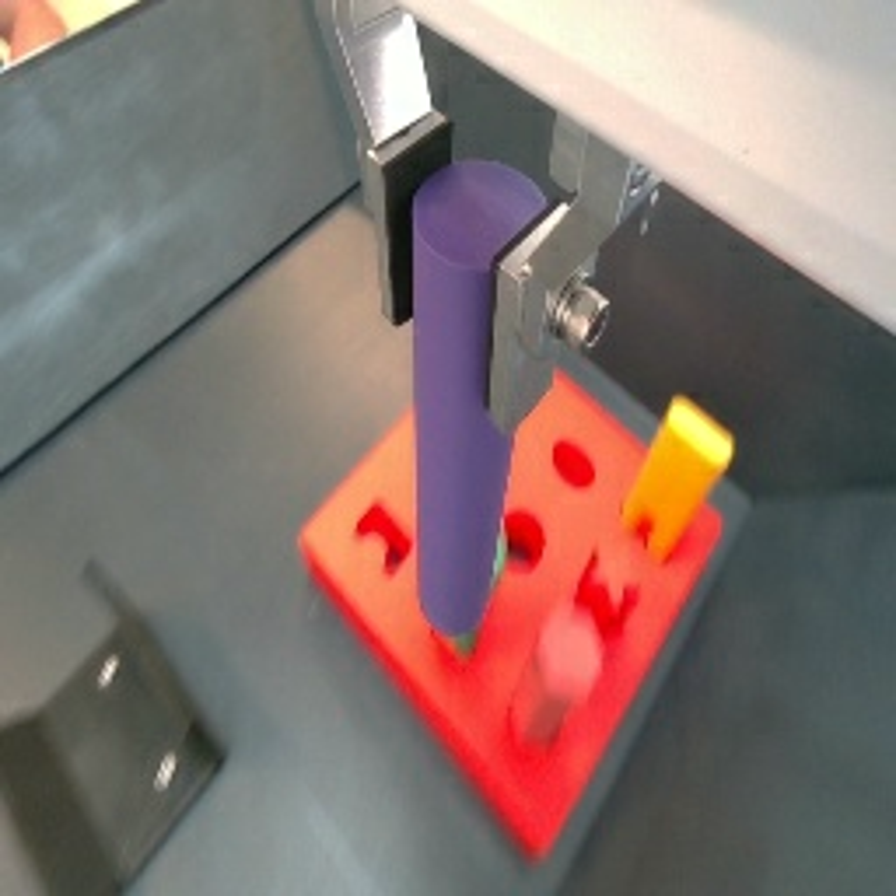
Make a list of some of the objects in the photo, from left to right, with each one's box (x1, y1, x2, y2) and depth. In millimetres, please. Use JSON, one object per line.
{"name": "black metal bracket", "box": [0, 564, 224, 896], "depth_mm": 372}
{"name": "red shape sorter board", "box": [298, 374, 721, 858], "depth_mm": 458}
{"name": "pink cylinder peg", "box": [511, 606, 602, 746], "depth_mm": 266}
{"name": "yellow block", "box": [623, 396, 735, 560], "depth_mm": 333}

